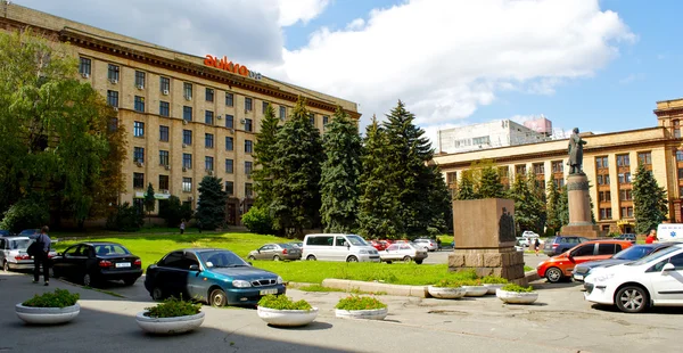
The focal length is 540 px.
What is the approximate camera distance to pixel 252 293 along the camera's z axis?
473 inches

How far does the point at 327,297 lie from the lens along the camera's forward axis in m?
15.0

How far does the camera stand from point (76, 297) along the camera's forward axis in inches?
380

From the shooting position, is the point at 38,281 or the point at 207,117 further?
the point at 207,117

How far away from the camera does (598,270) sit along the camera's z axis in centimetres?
1293

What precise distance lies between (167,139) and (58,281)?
45.8 m

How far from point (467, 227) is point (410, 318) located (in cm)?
641

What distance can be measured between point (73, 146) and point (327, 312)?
1452 inches

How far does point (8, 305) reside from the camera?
12188mm

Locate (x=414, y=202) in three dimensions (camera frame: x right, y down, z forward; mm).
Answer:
(7110, 2480, 52188)

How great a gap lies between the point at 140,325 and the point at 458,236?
36.7ft

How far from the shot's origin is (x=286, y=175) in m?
54.9

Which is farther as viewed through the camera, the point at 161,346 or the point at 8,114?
the point at 8,114

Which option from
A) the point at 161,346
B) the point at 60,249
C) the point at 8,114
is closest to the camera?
the point at 161,346

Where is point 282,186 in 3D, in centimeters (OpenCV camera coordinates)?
(-590, 97, 5422)

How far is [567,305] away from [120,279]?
13344mm

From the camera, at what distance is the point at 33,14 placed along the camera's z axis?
51906 millimetres

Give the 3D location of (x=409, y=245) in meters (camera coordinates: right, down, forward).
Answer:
(4.14, 4.21, 32.94)

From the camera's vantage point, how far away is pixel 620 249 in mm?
19453

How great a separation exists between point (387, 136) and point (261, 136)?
16592 mm

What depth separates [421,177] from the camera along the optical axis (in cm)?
5316

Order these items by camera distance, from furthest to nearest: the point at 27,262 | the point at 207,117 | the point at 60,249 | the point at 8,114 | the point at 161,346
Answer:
the point at 207,117, the point at 8,114, the point at 60,249, the point at 27,262, the point at 161,346

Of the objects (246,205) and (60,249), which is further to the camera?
(246,205)
